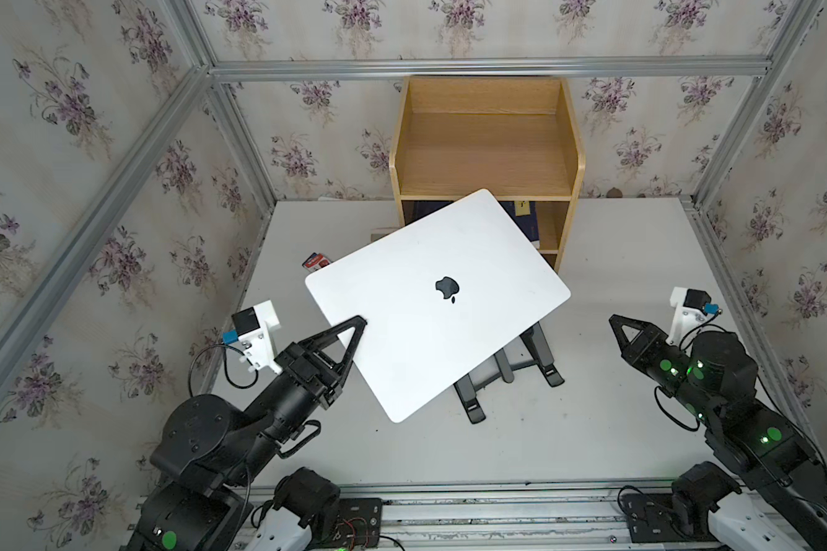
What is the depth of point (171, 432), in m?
0.392
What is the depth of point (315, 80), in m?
1.026
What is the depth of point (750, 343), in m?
0.984
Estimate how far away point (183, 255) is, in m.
0.914
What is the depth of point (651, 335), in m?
0.631
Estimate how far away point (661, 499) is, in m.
0.764
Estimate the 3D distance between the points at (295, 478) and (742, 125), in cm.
117.2
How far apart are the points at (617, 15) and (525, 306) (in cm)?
65.4
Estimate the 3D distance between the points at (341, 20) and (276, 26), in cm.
13.0
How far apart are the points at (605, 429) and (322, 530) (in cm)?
50.9
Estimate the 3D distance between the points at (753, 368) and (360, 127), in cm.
93.4
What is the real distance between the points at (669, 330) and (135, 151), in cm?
89.3
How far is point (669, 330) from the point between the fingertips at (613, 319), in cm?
10.8
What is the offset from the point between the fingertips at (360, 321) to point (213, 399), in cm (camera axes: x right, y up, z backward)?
-9.6, -4.4, 15.0
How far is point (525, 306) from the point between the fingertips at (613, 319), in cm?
18.7
